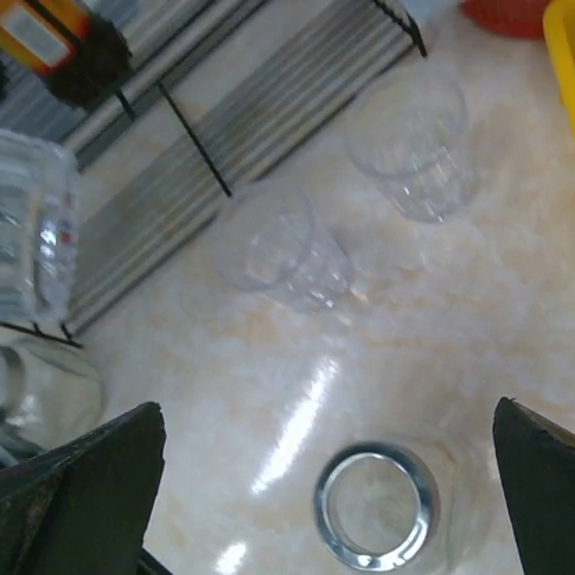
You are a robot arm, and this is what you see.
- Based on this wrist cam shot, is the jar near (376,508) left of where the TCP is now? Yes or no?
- no
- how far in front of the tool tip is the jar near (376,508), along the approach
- 38 millimeters
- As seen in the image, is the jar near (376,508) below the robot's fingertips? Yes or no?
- yes
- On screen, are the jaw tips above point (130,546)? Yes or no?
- yes
